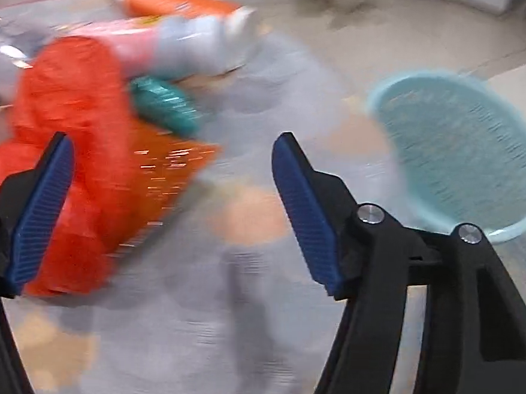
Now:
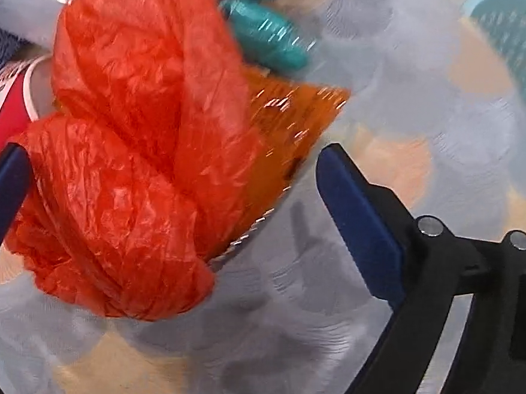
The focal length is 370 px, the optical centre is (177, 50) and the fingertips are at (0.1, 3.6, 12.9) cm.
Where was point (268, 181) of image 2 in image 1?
[153, 204]
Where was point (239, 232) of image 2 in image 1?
[129, 233]
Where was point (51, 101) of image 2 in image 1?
[8, 138]
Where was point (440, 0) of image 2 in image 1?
[334, 83]
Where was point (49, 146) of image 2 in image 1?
[5, 160]
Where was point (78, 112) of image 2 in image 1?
[26, 140]
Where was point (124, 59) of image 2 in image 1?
[59, 108]
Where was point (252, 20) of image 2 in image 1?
[156, 93]
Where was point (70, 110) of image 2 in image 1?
[21, 139]
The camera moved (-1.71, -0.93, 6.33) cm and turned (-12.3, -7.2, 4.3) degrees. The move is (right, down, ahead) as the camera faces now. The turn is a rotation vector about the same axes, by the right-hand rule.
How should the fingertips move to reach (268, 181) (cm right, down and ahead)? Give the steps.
Match in image 1: (153, 204)
Lens distortion: large, but it has little effect on this depth
Corrected for the turn = (153, 204) rotated by (12.3, 7.2, -4.3) degrees = (208, 117)
Shift in y = 117 - 181 = -64 px
Pixels from centre = 117 - 50 = 67 px
Depth = (focal length * move down - pixels from centre * move ahead) / shift = (370 * (-0.93) - 67 * 6.33) / (-64) = (-344.1 - 424.11) / (-64) = -768.21 / (-64) = 12.0 cm
Right of the camera: about 3.2 cm
Down from the camera: about 4.5 cm
Offset = (right, down, depth) - fingertips = (3.2, 4.5, 12.0) - (0.1, 3.6, 12.9) = (3.1, 0.9, -0.9) cm
Would closing now pinch that exact spot? maybe
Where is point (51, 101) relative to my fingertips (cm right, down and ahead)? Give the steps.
Match in image 1: (8, 138)
Lens distortion: too large to triangulate
Depth: about 16.4 cm
Right of the camera: about -5.8 cm
Down from the camera: about 2.3 cm
Offset = (right, down, depth) - fingertips = (-5.8, 2.3, 16.4) - (0.1, 3.6, 12.9) = (-5.9, -1.3, 3.5) cm
Would closing now pinch that exact spot? no
